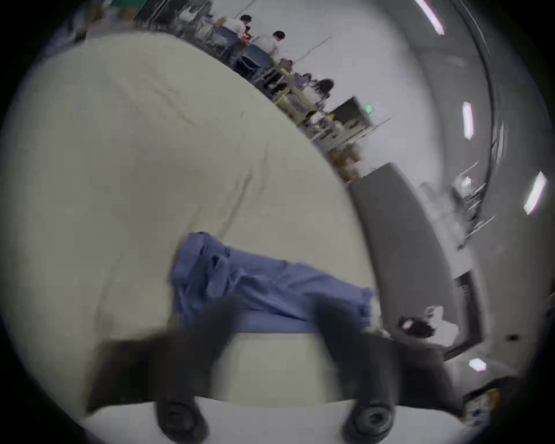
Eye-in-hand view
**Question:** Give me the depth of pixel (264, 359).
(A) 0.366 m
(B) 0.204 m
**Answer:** B

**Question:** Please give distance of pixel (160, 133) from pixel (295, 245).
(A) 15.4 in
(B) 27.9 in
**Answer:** A

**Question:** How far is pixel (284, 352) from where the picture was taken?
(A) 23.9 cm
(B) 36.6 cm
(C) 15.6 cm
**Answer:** A

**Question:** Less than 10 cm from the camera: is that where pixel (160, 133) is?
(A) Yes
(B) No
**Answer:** B

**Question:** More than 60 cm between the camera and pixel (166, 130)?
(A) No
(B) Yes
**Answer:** A

